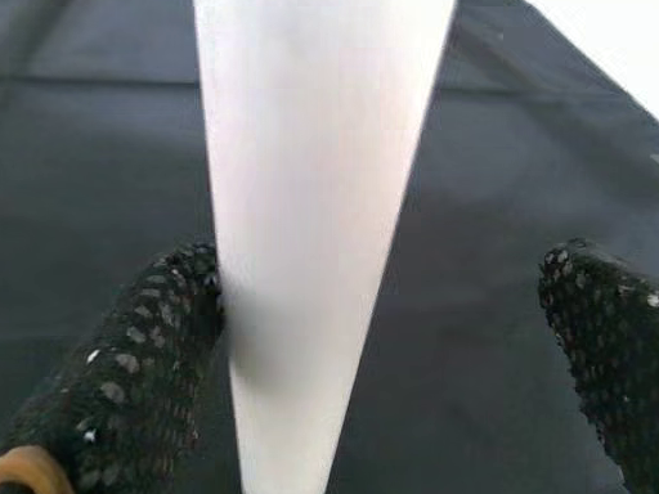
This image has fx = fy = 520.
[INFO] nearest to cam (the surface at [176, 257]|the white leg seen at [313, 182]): The white leg seen at [313, 182].
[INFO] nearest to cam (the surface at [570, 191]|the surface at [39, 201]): The surface at [39, 201].
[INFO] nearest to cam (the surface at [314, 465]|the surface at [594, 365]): The surface at [594, 365].
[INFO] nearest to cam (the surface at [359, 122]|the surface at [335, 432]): The surface at [359, 122].
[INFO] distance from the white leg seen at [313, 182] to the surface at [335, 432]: 0.072 meters.
